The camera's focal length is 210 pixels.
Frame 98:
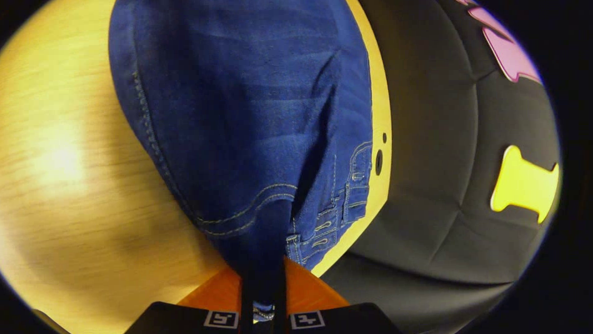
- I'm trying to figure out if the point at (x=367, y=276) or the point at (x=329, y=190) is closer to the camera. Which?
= point at (x=329, y=190)
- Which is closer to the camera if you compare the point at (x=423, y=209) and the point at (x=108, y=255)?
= point at (x=108, y=255)
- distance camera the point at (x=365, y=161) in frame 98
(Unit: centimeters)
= 28.3
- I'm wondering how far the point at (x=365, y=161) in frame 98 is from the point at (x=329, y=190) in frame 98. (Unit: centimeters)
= 12.3
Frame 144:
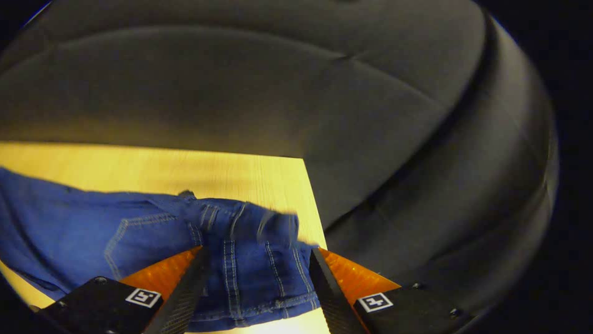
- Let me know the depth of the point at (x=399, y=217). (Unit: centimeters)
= 53.1
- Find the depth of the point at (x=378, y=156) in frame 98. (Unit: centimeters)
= 38.9
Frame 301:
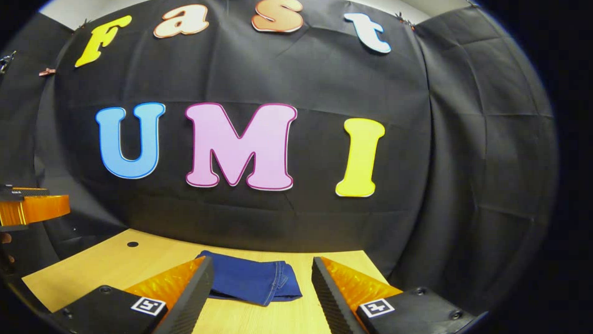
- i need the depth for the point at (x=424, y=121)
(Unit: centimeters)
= 69.8
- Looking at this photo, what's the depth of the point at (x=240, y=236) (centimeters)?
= 69.4
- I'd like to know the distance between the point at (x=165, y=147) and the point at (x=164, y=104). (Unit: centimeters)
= 17.2
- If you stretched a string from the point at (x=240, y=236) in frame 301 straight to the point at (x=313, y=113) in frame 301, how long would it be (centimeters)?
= 56.3
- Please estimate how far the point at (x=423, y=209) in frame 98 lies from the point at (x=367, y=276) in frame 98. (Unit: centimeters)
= 30.5
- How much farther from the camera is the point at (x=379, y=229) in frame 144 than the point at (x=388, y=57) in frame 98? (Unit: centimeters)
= 18.4
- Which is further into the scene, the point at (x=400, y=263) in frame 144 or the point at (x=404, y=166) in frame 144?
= point at (x=400, y=263) in frame 144
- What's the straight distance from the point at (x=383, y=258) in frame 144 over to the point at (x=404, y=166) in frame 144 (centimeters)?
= 37.6
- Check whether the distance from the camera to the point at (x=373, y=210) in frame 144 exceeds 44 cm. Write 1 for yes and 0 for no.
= 1
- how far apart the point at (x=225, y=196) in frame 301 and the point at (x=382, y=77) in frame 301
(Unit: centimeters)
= 76.0
